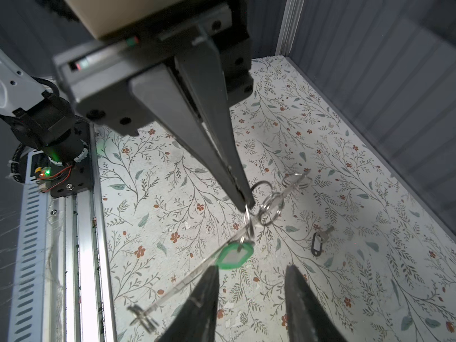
Prompt: Is it true or false that the small silver key at (323, 235) lies on the side of the perforated metal strip at (26, 310) opposite the left?
Response: true

Prompt: Slicing the image top to bottom at a point between the small silver key at (323, 235) and the perforated metal strip at (26, 310), would the perforated metal strip at (26, 310) be in the right or left half?
Response: left

Prompt: Looking from the bottom of the picture upward, is the perforated metal strip at (26, 310) seen later than the small silver key at (323, 235)?
Response: no

